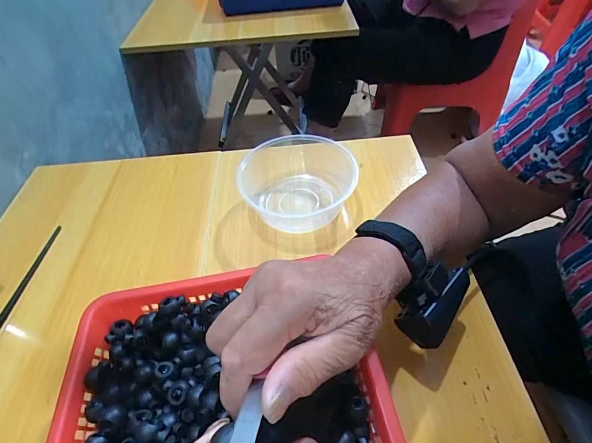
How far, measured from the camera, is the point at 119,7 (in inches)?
29.68

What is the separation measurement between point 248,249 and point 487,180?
26.7 cm

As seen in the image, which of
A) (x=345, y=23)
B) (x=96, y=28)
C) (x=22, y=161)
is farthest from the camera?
(x=345, y=23)

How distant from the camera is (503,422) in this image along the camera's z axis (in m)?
0.27

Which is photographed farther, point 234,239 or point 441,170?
point 234,239

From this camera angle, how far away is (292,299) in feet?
0.58

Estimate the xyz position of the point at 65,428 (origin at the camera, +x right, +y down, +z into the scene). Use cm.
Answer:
(-15.9, 14.3, 23.0)

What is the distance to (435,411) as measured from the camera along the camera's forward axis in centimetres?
27.6

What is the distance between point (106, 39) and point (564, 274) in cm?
89.8

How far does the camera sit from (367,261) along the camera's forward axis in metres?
0.23

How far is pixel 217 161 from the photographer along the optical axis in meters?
0.51

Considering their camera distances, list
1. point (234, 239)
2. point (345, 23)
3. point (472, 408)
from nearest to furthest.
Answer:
point (472, 408) < point (234, 239) < point (345, 23)

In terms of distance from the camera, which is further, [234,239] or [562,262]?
[234,239]

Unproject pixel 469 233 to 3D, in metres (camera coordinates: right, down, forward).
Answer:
(0.164, 0.011, 0.315)

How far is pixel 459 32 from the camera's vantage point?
878 mm

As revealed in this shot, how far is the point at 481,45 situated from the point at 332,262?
0.99 m

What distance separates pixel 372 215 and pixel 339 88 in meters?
0.71

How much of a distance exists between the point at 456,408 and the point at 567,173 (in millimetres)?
205

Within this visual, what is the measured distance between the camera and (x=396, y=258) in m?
0.24

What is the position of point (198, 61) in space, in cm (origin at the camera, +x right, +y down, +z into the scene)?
(-41.0, -66.8, 139.2)

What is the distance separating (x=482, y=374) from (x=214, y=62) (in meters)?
1.71

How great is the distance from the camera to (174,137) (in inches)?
45.37

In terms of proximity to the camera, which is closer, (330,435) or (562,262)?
(330,435)
